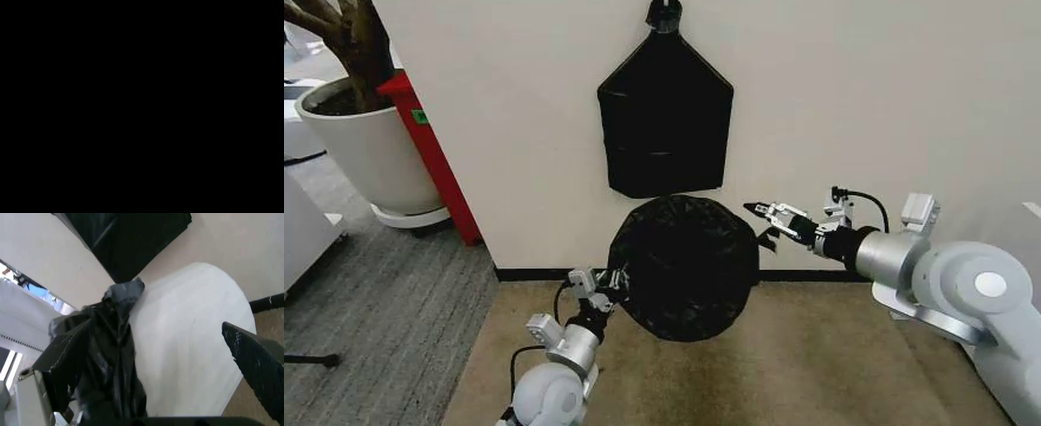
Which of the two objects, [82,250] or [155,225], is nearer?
[155,225]

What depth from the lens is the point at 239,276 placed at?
430mm

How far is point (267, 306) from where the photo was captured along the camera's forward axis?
49.1cm

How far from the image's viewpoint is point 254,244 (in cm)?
35.2

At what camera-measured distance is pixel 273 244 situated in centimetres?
34.2

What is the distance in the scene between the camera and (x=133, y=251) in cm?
35.2

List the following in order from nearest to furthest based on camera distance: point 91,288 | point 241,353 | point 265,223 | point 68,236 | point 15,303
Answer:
1. point 241,353
2. point 265,223
3. point 68,236
4. point 91,288
5. point 15,303

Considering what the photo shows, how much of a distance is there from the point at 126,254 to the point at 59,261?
0.272 m

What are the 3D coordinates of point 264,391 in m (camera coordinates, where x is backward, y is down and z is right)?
(-0.081, 0.031, 0.072)

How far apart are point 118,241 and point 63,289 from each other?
0.401 meters

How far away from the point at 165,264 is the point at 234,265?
0.199m

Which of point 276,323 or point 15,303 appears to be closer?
point 276,323

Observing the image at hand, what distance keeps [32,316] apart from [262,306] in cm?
136.0

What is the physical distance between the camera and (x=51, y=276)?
570 millimetres

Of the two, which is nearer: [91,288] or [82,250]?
[82,250]

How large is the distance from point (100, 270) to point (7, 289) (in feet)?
3.104

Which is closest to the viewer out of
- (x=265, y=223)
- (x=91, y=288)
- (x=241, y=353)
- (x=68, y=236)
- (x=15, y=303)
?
(x=241, y=353)

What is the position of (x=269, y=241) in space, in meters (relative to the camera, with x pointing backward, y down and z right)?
(-0.339, -0.139, 0.310)

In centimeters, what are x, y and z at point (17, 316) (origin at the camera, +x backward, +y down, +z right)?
(-101.2, -1.9, -86.1)

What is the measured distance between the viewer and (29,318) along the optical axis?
1.057m

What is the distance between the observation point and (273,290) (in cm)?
44.6

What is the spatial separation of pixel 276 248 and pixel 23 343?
1.362 meters

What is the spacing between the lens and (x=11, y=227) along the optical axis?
42.1 centimetres
